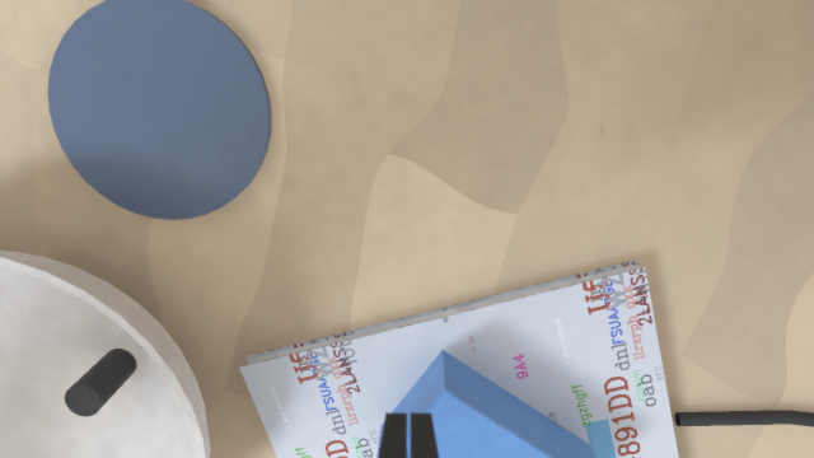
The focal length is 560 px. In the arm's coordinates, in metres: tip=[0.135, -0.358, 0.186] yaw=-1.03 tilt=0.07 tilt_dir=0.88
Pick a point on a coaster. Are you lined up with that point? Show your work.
Coaster: at (159, 107)
Spot straight below the gripper: (415, 279)
Error right in the picture ≈ -0.102 m
Error up in the picture ≈ 0.075 m
Picture right, in the arm's axes = (cos(yaw), sin(yaw)) = (cos(-1.03), sin(-1.03)) = (0.515, -0.857)
Picture up, in the arm's axes = (-sin(yaw), cos(yaw)) = (0.857, 0.515)
Move = error right · picture right + error up · picture up = -0.102 · (0.515, -0.857) + 0.075 · (0.857, 0.515) = (0.012, 0.126) m
New position = tip + move = (0.135, -0.358) + (0.012, 0.126) = (0.147, -0.232) m
Distance to move = √(0.012² + 0.126²) = 0.127 m
Lined up (within 0.02 m)? 0.127 ≥ 0.02, so no
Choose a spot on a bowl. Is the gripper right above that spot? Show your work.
Bowl: at (66, 347)
Spot straight below the gripper: (415, 279)
Error right in the picture ≈ -0.160 m
Error up in the picture ≈ -0.033 m
Picture right, in the arm's axes = (cos(yaw), sin(yaw)) = (cos(-1.03), sin(-1.03)) = (0.515, -0.857)
Picture up, in the arm's axes = (-sin(yaw), cos(yaw)) = (0.857, 0.515)
Move = error right · picture right + error up · picture up = -0.160 · (0.515, -0.857) + (-0.033) · (0.857, 0.515) = (-0.111, 0.120) m
New position = tip + move = (0.135, -0.358) + (-0.111, 0.120) = (0.024, -0.238) m
Distance to move = √((-0.111)² + 0.120²) = 0.163 m
Lined up (within 0.02 m)? 0.163 ≥ 0.02, so no
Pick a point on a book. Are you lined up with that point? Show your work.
Book: at (506, 337)
Spot straight below the gripper: (415, 279)
Error right in the picture ≈ 0.039 m
Error up in the picture ≈ -0.022 m
Picture right, in the arm's axes = (cos(yaw), sin(yaw)) = (cos(-1.03), sin(-1.03)) = (0.515, -0.857)
Picture up, in the arm's axes = (-sin(yaw), cos(yaw)) = (0.857, 0.515)
Move = error right · picture right + error up · picture up = 0.039 · (0.515, -0.857) + (-0.022) · (0.857, 0.515) = (0.001, -0.045) m
New position = tip + move = (0.135, -0.358) + (0.001, -0.045) = (0.136, -0.403) m
Distance to move = √(0.001² + (-0.045)²) = 0.045 m
Lined up (within 0.02 m)? 0.045 ≥ 0.02, so no
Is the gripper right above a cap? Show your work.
Cap: at (101, 383)
Spot straight below the gripper: (415, 279)
Error right in the picture ≈ -0.131 m
Error up in the picture ≈ -0.035 m
Picture right, in the arm's axes = (cos(yaw), sin(yaw)) = (cos(-1.03), sin(-1.03)) = (0.515, -0.857)
Picture up, in the arm's axes = (-sin(yaw), cos(yaw)) = (0.857, 0.515)
Move = error right · picture right + error up · picture up = -0.131 · (0.515, -0.857) + (-0.035) · (0.857, 0.515) = (-0.097, 0.094) m
New position = tip + move = (0.135, -0.358) + (-0.097, 0.094) = (0.038, -0.264) m
Distance to move = √((-0.097)² + 0.094²) = 0.135 m
Lined up (within 0.02 m)? 0.135 ≥ 0.02, so no
